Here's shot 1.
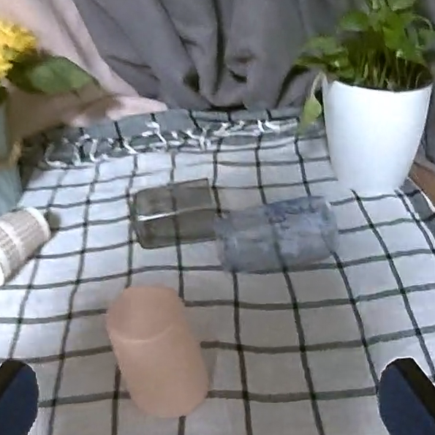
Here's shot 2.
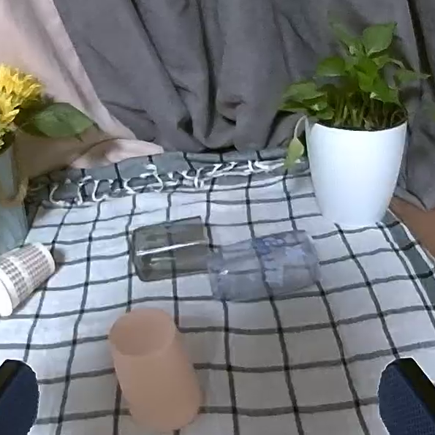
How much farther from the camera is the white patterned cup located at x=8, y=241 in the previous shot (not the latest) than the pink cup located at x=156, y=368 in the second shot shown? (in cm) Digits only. 14.3
